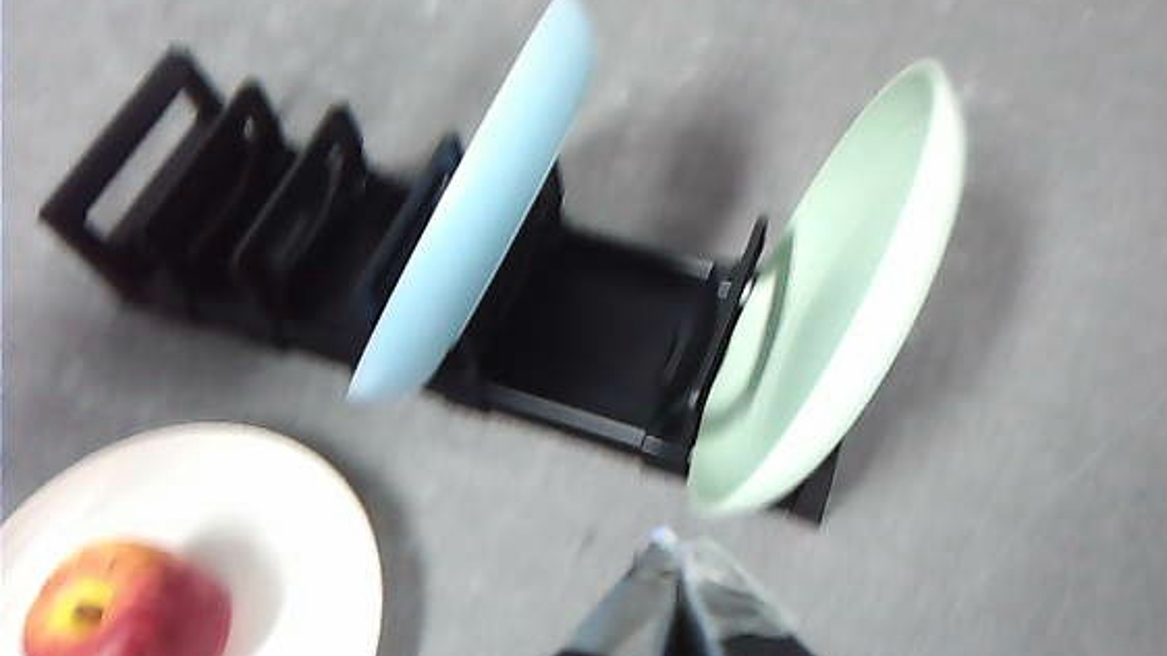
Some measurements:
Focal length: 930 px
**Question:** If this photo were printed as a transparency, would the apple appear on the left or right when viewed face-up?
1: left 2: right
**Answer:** 1

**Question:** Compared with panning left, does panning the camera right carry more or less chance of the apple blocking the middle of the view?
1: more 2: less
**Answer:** 2

